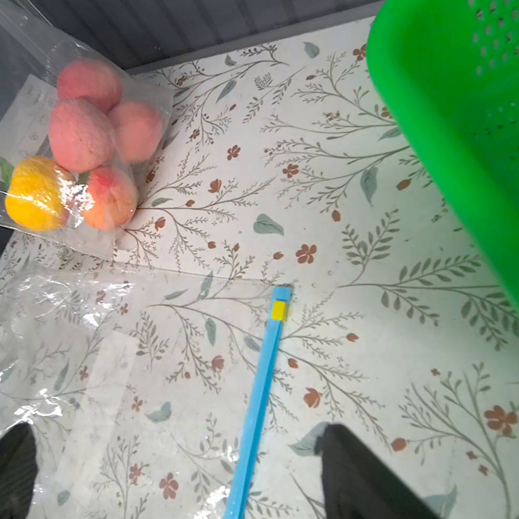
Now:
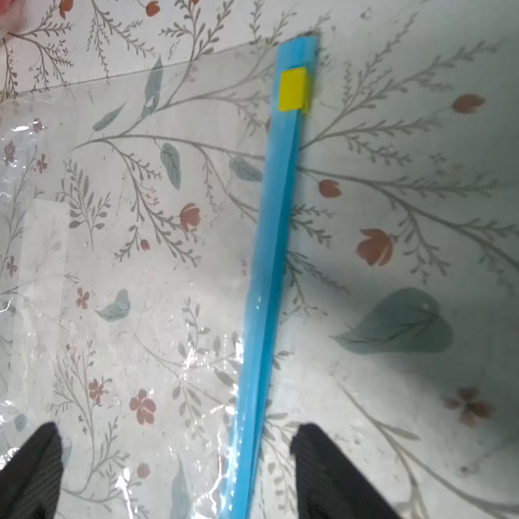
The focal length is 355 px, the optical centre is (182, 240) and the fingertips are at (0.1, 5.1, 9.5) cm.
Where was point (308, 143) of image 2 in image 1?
[284, 337]
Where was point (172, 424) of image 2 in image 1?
[188, 499]
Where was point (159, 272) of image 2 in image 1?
[193, 394]
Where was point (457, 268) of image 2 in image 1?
[346, 414]
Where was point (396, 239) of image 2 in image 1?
[321, 395]
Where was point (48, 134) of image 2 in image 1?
[132, 292]
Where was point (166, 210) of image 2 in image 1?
[203, 356]
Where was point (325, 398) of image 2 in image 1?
[282, 482]
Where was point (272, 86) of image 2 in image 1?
[269, 304]
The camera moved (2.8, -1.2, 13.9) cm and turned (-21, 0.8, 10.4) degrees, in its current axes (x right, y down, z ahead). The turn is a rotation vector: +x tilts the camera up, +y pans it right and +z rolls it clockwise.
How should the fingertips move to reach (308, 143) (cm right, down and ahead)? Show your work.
In image 1: (284, 337)
Lens distortion: small, but non-square pixels can throw off triangulation
Estimated depth ~ 13.4 cm
Right of the camera ~ 4.8 cm
Down from the camera ~ -3.4 cm
Offset = (right, down, depth) - fingertips = (4.8, -3.4, 13.4) - (0.1, 5.1, 9.5) = (4.7, -8.5, 3.9) cm
Between the fingers? no
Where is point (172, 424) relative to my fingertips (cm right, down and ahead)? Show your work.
In image 1: (188, 499)
Lens distortion: small, but non-square pixels can throw off triangulation
Estimated depth ~ 16.9 cm
Right of the camera ~ -0.5 cm
Down from the camera ~ 8.2 cm
Offset = (right, down, depth) - fingertips = (-0.5, 8.2, 16.9) - (0.1, 5.1, 9.5) = (-0.6, 3.1, 7.4) cm
Between the fingers? no
